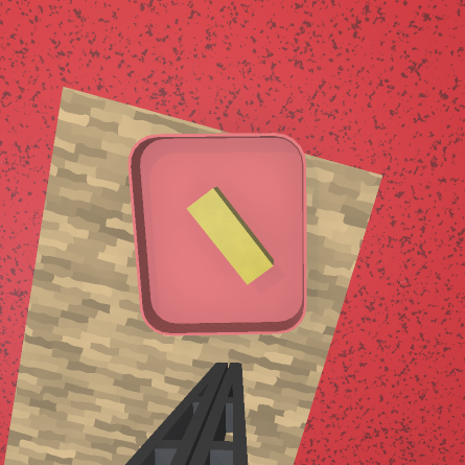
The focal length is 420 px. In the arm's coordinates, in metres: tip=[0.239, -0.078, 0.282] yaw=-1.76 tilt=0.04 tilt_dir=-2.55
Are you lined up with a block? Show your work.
Block: pixel (231, 235)
Where the gripper would land: (260, 241)
Gap right in the image: about -0.025 m
Gap up in the image: about 0.008 m
Image right, in the arm's axes = (cos(yaw), sin(yaw)) = (cos(-1.76), sin(-1.76)) = (-0.188, -0.982)
Image up, in the arm's axes = (-sin(yaw), cos(yaw)) = (0.982, -0.188)
Move = gap right * image right + gap up * image up = -0.025 * (-0.188, -0.982) + 0.008 * (0.982, -0.188) = (0.013, 0.023) m
Goal = tip + move = (0.239, -0.078) + (0.013, 0.023) = (0.252, -0.055) m
Distance to move = sqrt(0.013^2 + 0.023^2) = 0.026 m
Lined up (within 0.02 m)? 0.026 >= 0.02, so no
